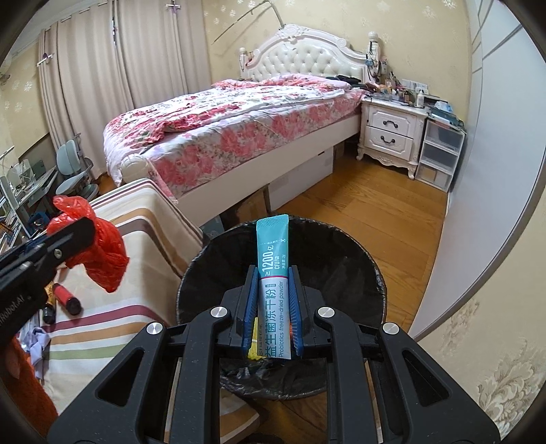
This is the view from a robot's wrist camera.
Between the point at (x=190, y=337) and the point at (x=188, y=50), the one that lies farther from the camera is the point at (x=188, y=50).
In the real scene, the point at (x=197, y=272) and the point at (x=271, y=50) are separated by 266 centimeters, point to point.
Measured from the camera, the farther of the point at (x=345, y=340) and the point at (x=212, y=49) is the point at (x=212, y=49).
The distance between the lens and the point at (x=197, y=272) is 29 centimeters.
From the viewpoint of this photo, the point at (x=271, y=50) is 191 centimeters away.
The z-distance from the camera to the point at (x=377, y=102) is 126 centimeters.
